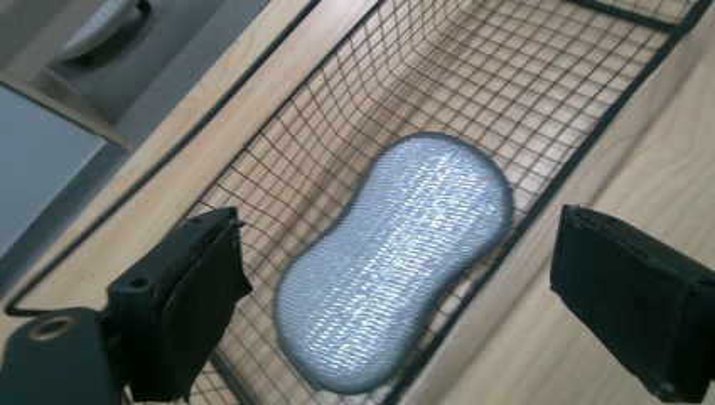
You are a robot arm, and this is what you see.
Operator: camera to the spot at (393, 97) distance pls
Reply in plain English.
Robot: It's 28.4 cm away.
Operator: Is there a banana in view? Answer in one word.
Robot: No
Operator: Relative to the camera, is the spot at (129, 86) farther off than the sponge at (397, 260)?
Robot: Yes.
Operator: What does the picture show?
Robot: A gripper's two dark jaws are held over a black wire basket with a shiny silver-grey scrubbing sponge in it, on a light wood-grain surface.
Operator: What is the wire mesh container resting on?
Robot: A light wood-grain surface
